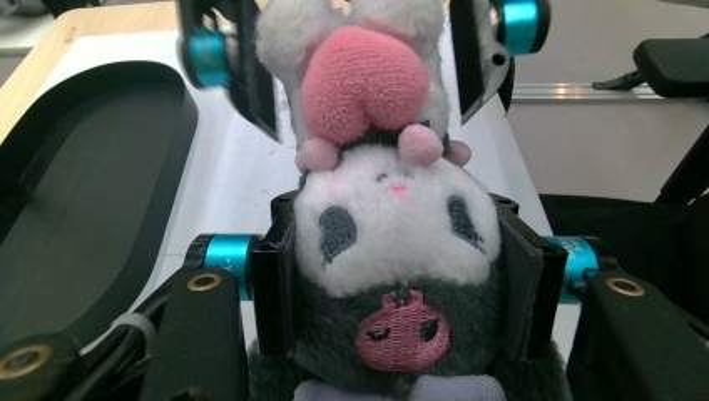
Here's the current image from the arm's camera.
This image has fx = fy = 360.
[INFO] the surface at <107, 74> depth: 0.38 metres.
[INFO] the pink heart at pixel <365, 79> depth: 0.07 metres.
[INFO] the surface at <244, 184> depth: 0.32 metres.
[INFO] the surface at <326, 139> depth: 0.07 metres.
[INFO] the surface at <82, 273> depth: 0.28 metres.
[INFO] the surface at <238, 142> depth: 0.35 metres.
